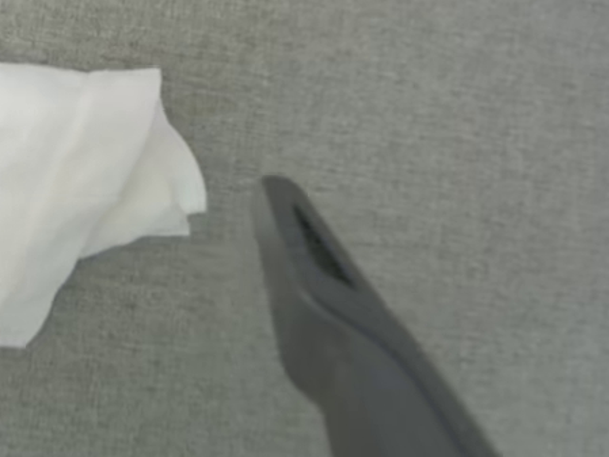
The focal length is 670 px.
1. nearer the camera? the spot at pixel (369,320) or the spot at pixel (425,129)
The spot at pixel (369,320), I think.
2. I'd like the distance from the camera to the spot at pixel (358,328).
Roughly 8.5 cm.
3. Work out how far the spot at pixel (137,369) is from the camera's viewpoint.
Around 16.1 cm.
